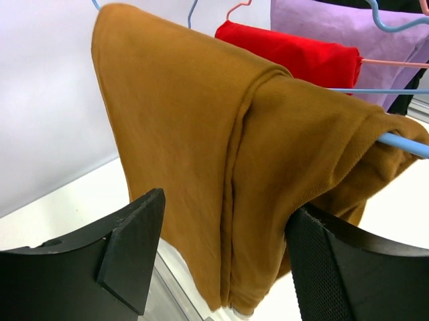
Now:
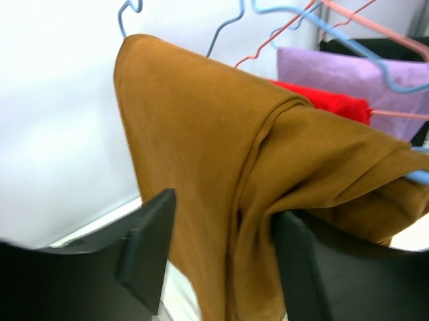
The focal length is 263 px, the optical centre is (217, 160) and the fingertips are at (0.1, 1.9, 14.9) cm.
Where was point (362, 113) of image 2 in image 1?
[352, 62]
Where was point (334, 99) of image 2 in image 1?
[325, 47]
